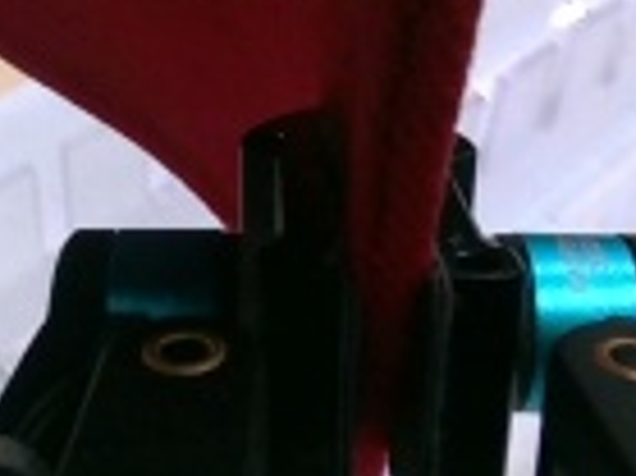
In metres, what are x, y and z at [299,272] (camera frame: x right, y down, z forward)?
(-0.002, 0.003, 0.084)

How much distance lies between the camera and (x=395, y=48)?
73mm

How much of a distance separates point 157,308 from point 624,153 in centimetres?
32.6

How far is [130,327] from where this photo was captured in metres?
0.077

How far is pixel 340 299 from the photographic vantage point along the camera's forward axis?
0.275 feet

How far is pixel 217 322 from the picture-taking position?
3.02 inches

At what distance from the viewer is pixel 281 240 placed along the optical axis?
8.7 centimetres

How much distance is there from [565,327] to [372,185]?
2.0 centimetres

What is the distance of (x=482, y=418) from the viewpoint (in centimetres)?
8.8

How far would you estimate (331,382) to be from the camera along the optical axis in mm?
85

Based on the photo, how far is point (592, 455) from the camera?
0.070 meters

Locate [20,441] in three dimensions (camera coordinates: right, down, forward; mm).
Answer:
(-22, 15, 72)

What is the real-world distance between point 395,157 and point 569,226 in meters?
0.287

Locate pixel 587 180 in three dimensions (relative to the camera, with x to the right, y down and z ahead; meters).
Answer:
(0.098, -0.022, 0.370)

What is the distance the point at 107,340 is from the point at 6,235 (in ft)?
0.690

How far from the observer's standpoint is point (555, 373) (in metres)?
0.077
